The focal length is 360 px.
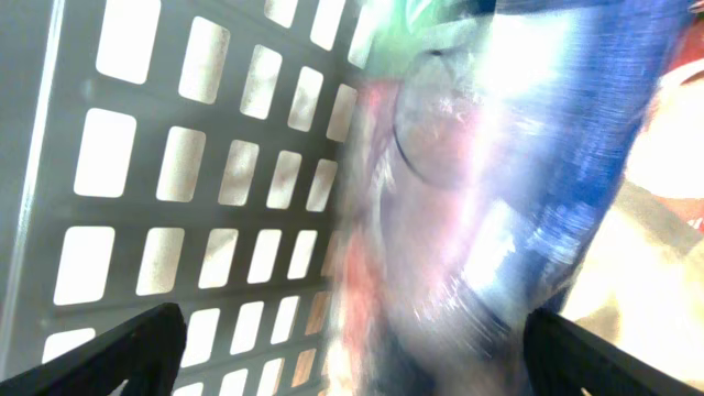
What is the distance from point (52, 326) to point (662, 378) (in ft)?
0.508

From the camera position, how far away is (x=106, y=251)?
0.115 m

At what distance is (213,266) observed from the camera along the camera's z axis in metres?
0.144

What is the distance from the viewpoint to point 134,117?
109 mm

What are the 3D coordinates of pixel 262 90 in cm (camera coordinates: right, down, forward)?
(-3.5, -4.2, 13.7)

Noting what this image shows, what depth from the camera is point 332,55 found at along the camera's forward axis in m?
0.155

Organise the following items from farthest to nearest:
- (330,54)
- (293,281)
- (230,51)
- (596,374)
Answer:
(293,281) > (330,54) > (230,51) > (596,374)

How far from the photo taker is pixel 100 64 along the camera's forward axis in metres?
0.101

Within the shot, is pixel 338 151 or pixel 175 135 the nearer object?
pixel 175 135

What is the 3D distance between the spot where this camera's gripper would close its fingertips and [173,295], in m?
0.079

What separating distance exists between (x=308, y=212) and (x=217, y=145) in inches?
2.20

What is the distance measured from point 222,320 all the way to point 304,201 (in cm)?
6.3

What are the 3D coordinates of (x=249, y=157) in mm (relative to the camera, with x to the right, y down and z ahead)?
(-41, -16, 141)

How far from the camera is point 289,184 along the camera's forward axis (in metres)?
0.158

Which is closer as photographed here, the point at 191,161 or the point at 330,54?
the point at 191,161

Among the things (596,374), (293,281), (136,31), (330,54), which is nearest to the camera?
(596,374)

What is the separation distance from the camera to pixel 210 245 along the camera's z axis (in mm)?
140

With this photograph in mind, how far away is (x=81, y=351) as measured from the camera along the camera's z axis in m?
0.066

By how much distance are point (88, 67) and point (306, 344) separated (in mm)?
160

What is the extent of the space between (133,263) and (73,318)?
24 millimetres

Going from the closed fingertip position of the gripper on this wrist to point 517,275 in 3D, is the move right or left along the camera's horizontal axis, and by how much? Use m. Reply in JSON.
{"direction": "right", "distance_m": 0.045}

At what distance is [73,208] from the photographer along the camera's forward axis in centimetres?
10.5

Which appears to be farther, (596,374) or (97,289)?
(97,289)

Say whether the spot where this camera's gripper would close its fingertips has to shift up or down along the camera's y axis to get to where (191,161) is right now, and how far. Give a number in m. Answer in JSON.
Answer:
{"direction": "up", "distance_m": 0.047}

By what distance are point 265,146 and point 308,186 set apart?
0.100 ft

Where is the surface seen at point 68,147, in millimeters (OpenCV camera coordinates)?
(-81, -15, 101)

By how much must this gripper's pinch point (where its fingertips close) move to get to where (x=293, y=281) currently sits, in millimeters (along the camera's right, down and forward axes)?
(-29, 7, 81)
